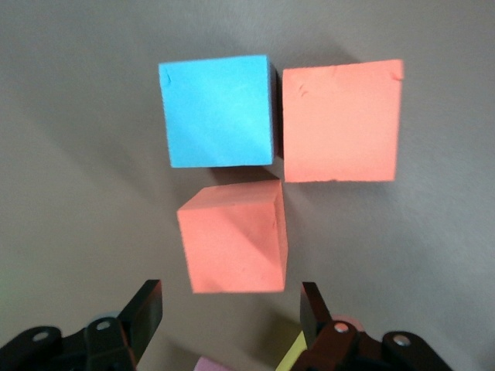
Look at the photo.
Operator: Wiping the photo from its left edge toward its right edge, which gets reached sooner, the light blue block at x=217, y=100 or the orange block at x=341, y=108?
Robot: the light blue block
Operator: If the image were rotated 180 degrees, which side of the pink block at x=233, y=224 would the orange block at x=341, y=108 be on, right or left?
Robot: left
